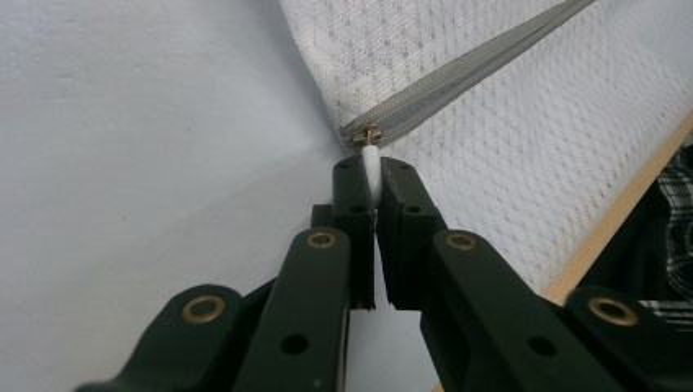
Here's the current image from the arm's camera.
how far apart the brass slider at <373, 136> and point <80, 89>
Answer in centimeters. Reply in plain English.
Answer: It's about 8.5cm.
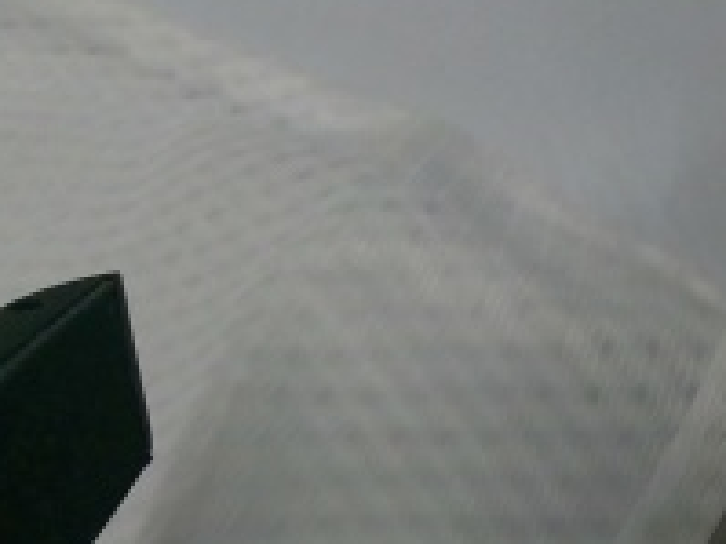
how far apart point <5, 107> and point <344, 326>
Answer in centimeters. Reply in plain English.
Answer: It's about 9.2cm.
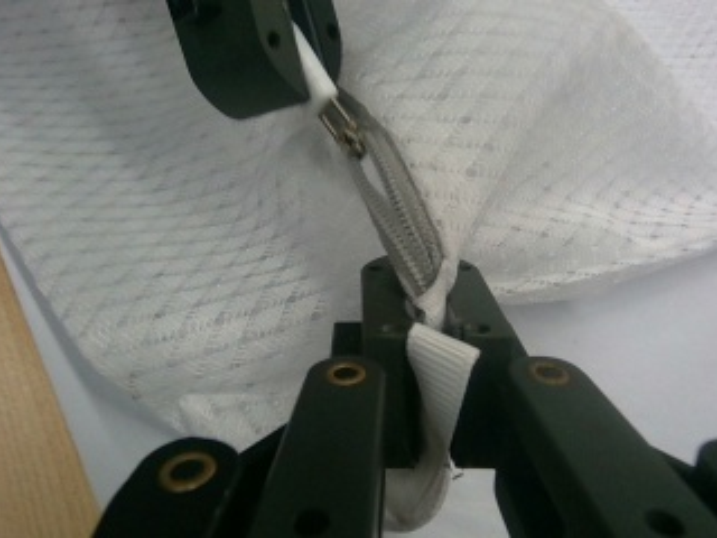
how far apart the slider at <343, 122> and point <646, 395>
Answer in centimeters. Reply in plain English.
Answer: It's about 12.0cm.
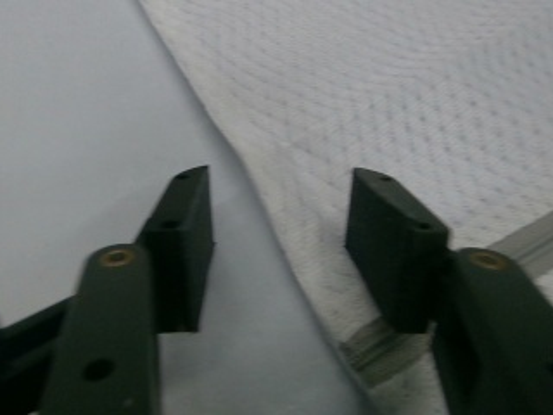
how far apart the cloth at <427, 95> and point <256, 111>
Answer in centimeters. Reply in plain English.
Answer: It's about 6.2cm.
